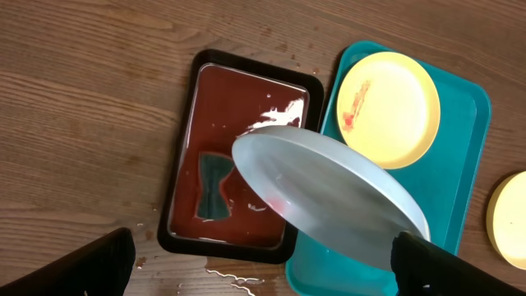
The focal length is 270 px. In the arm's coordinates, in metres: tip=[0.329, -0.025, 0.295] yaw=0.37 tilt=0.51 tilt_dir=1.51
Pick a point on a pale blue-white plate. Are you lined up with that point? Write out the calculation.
Pale blue-white plate: at (329, 197)
Spot straight below the gripper: (217, 171)
Gap right in the image ≈ 0.091 m
Gap up in the image ≈ -0.009 m
Image right, in the arm's axes = (cos(yaw), sin(yaw)) = (cos(0.37), sin(0.37)) = (0.932, 0.362)
Image up, in the arm's axes = (-sin(yaw), cos(yaw)) = (-0.362, 0.932)
Move = gap right × image right + gap up × image up = 0.091 × (0.932, 0.362) + (-0.009) × (-0.362, 0.932) = (0.088, 0.025) m
Target = tip + move = (0.329, -0.025) + (0.088, 0.025) = (0.417, 0.000) m
Distance to move = √(0.088² + 0.025²) = 0.091 m
Lined up (within 0.02 m)? 0.091 ≥ 0.02, so no
